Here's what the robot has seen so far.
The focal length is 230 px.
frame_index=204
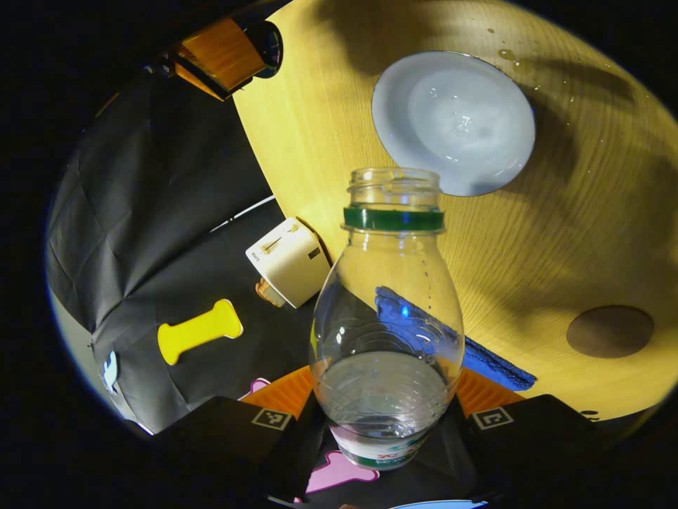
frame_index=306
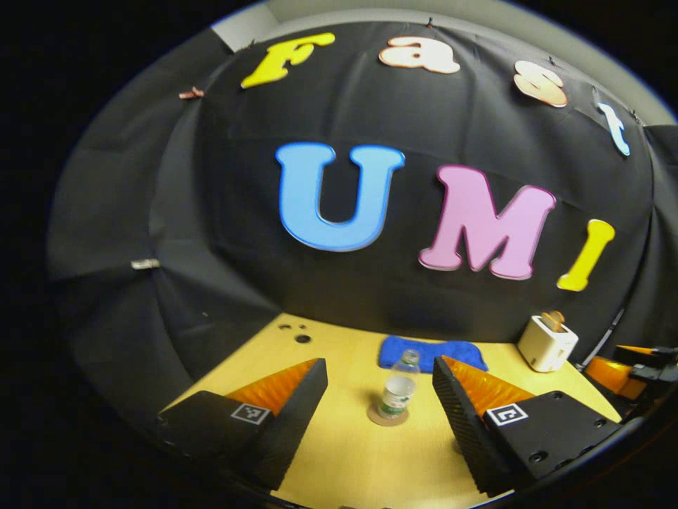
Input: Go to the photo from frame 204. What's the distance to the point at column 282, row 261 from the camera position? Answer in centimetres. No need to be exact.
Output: The depth is 47 cm.
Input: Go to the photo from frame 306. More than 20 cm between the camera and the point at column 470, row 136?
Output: yes
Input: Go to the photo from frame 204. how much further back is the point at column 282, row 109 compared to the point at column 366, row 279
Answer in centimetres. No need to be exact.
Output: The point at column 282, row 109 is 17 cm farther back.
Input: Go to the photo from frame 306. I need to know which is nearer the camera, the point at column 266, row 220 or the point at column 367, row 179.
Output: The nearer one is the point at column 367, row 179.
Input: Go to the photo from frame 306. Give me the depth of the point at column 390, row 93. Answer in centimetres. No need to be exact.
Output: Looks like 48 cm.
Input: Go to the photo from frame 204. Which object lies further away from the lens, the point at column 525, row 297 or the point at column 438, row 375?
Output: It would be the point at column 525, row 297.
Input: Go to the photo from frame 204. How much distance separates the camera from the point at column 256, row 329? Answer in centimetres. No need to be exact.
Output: About 52 cm from the camera.
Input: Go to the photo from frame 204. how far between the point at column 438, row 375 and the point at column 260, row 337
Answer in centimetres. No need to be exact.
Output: 53 cm or so.
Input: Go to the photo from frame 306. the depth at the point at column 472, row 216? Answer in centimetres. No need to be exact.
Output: Maybe 52 cm.
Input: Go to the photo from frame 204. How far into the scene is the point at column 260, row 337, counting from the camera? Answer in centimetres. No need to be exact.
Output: 50 cm from the camera.
